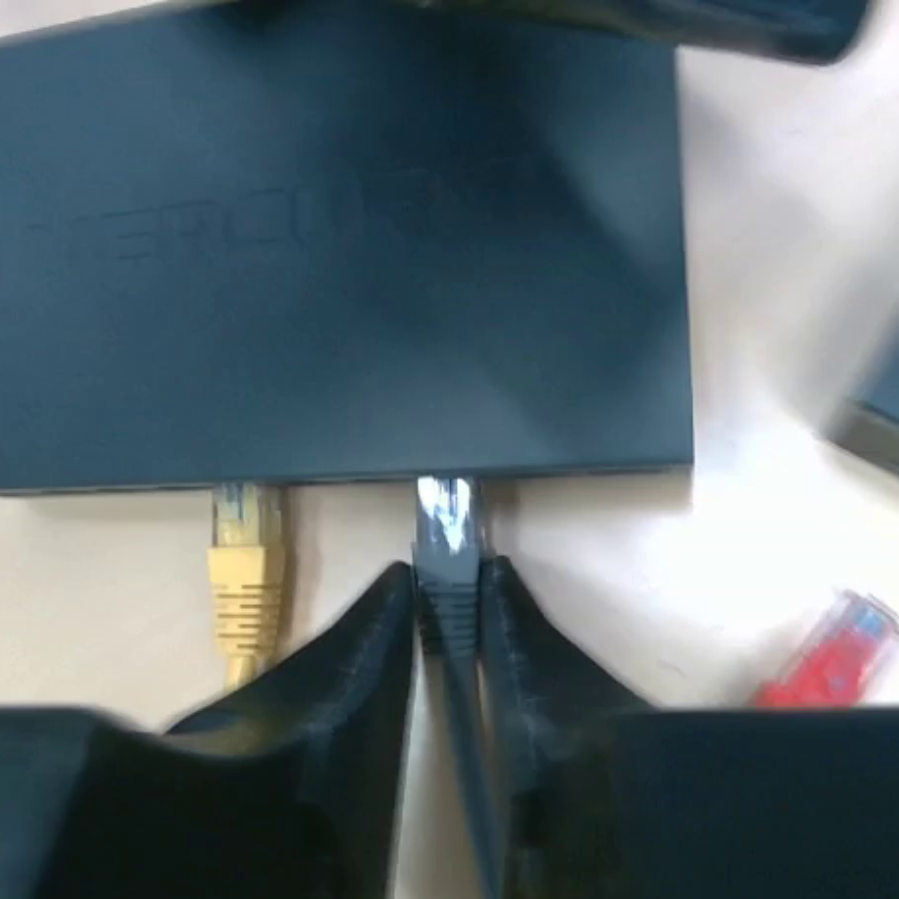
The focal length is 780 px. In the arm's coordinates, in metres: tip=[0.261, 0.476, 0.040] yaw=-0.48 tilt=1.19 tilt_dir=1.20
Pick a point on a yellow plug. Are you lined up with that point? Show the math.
Yellow plug: pixel (246, 560)
Spot straight below the gripper: (449, 576)
Error right in the image ≈ -0.041 m
Error up in the image ≈ 0.005 m
Image right, in the arm's axes = (cos(yaw), sin(yaw)) = (cos(-0.48), sin(-0.48)) = (0.887, -0.462)
Image up, in the arm's axes = (-sin(yaw), cos(yaw)) = (0.462, 0.887)
Move = error right × image right + error up × image up = -0.041 × (0.887, -0.462) + 0.005 × (0.462, 0.887) = (-0.034, 0.023) m
Goal = tip + move = (0.261, 0.476) + (-0.034, 0.023) = (0.227, 0.499) m
Length of the move = √((-0.034)² + 0.023²) = 0.041 m
Lined up (within 0.02 m)? 0.041 ≥ 0.02, so no
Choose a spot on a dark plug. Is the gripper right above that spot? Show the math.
Dark plug: pixel (448, 525)
Spot straight below the gripper: (449, 576)
Error right in the image ≈ 0.002 m
Error up in the image ≈ 0.009 m
Image right, in the arm's axes = (cos(yaw), sin(yaw)) = (cos(-0.48), sin(-0.48)) = (0.887, -0.462)
Image up, in the arm's axes = (-sin(yaw), cos(yaw)) = (0.462, 0.887)
Move = error right × image right + error up × image up = 0.002 × (0.887, -0.462) + 0.009 × (0.462, 0.887) = (0.006, 0.007) m
Goal = tip + move = (0.261, 0.476) + (0.006, 0.007) = (0.267, 0.483) m
Length of the move = √(0.006² + 0.007²) = 0.009 m
Lined up (within 0.02 m)? 0.009 < 0.02, so yes
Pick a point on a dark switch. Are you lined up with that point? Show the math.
Dark switch: pixel (317, 256)
Spot straight below the gripper: (449, 576)
Error right in the image ≈ -0.017 m
Error up in the image ≈ 0.057 m
Image right, in the arm's axes = (cos(yaw), sin(yaw)) = (cos(-0.48), sin(-0.48)) = (0.887, -0.462)
Image up, in the arm's axes = (-sin(yaw), cos(yaw)) = (0.462, 0.887)
Move = error right × image right + error up × image up = -0.017 × (0.887, -0.462) + 0.057 × (0.462, 0.887) = (0.011, 0.058) m
Goal = tip + move = (0.261, 0.476) + (0.011, 0.058) = (0.272, 0.534) m
Length of the move = √(0.011² + 0.058²) = 0.059 m
Lined up (within 0.02 m)? 0.059 ≥ 0.02, so no
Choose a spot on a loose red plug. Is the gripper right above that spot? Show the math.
Loose red plug: pixel (829, 658)
Spot straight below the gripper: (449, 576)
Error right in the image ≈ 0.067 m
Error up in the image ≈ -0.016 m
Image right, in the arm's axes = (cos(yaw), sin(yaw)) = (cos(-0.48), sin(-0.48)) = (0.887, -0.462)
Image up, in the arm's axes = (-sin(yaw), cos(yaw)) = (0.462, 0.887)
Move = error right × image right + error up × image up = 0.067 × (0.887, -0.462) + (-0.016) × (0.462, 0.887) = (0.052, -0.045) m
Goal = tip + move = (0.261, 0.476) + (0.052, -0.045) = (0.313, 0.431) m
Length of the move = √(0.052² + (-0.045)²) = 0.069 m
Lined up (within 0.02 m)? 0.069 ≥ 0.02, so no
